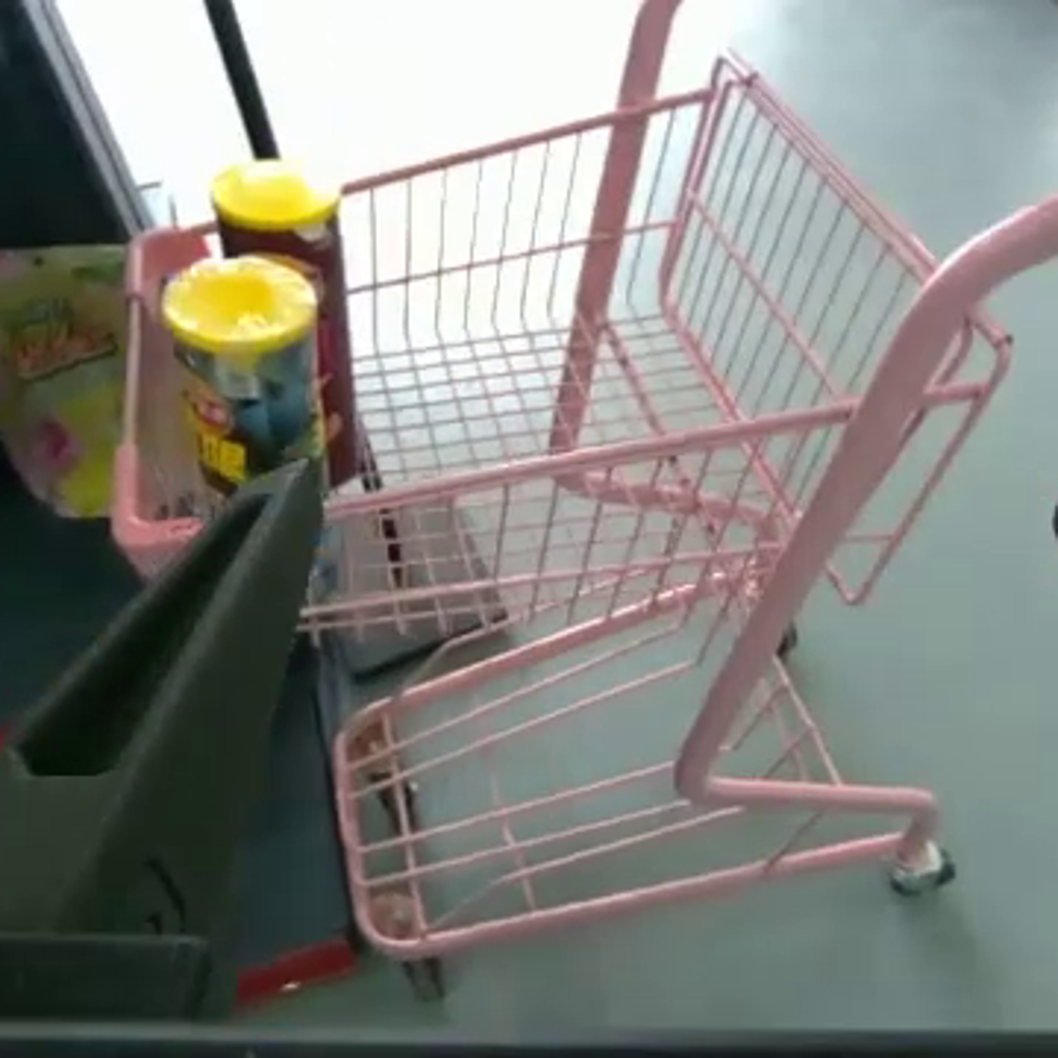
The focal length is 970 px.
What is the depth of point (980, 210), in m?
2.095
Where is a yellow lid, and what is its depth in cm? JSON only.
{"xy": [239, 304], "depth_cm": 43.3}
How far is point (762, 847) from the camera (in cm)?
112.7
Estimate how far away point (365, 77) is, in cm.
243.3
